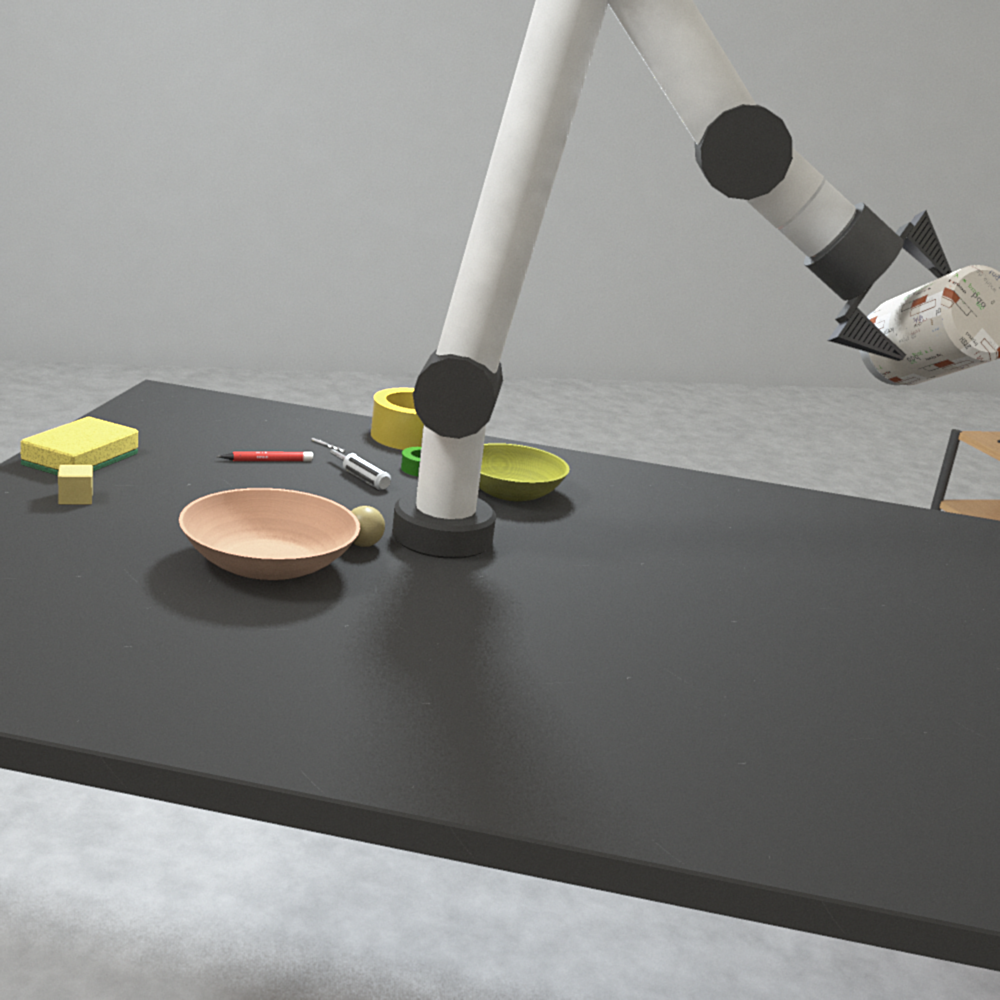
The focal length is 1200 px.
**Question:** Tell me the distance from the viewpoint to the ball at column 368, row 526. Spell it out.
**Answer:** one hundred fifteen centimetres

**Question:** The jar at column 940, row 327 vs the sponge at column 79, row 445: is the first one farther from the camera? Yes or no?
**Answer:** no

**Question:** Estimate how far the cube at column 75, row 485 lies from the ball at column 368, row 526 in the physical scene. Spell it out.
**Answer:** twenty-nine centimetres

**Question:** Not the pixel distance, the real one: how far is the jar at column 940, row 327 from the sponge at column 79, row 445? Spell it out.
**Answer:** eighty-six centimetres

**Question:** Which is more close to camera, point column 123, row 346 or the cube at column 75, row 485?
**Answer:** the cube at column 75, row 485

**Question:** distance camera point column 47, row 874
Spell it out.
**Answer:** one hundred eighty-one centimetres

